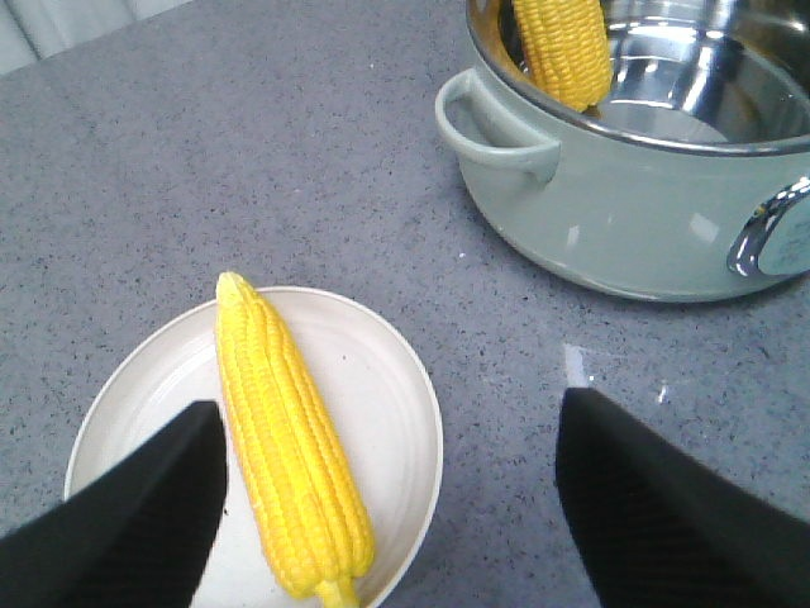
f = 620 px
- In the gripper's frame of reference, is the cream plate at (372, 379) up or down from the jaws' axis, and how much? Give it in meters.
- Down: 0.117 m.
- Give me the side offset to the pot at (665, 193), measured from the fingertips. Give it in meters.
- Right: 0.128 m.
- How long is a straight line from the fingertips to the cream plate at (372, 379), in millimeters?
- 243 mm.
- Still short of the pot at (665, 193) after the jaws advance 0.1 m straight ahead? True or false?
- True.
